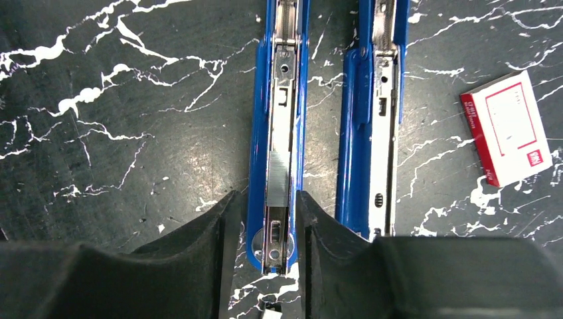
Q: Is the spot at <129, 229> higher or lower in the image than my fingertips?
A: lower
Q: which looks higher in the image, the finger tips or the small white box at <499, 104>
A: the small white box at <499, 104>
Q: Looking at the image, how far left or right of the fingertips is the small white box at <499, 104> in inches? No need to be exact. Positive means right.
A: +6
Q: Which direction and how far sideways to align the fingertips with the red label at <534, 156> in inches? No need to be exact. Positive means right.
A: +7
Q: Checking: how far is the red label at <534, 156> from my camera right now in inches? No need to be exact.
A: 8
